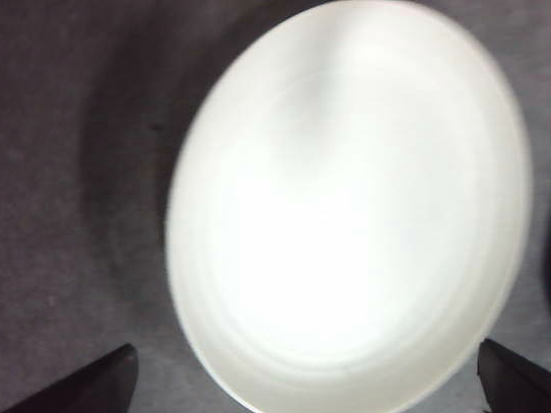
Give the horizontal offset in the image from the fingertips to the white plate near (349, 212). 20 millimetres to the right.
How far is the white plate near (349, 212) beyond where the jaws currently end, along the gripper axis? 127 millimetres.
